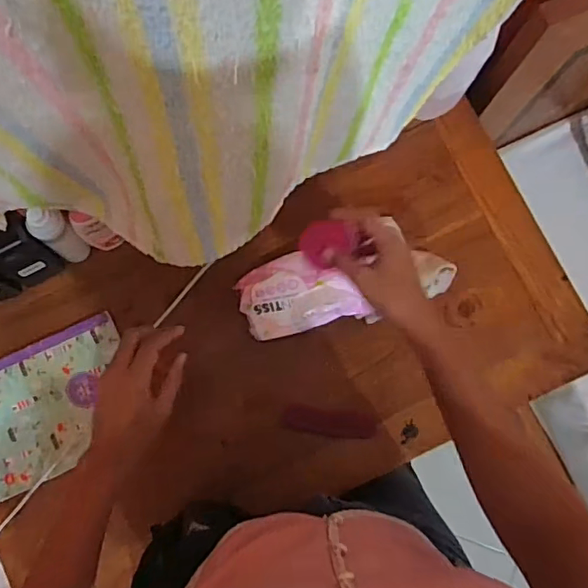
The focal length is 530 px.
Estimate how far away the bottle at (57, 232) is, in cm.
62.4
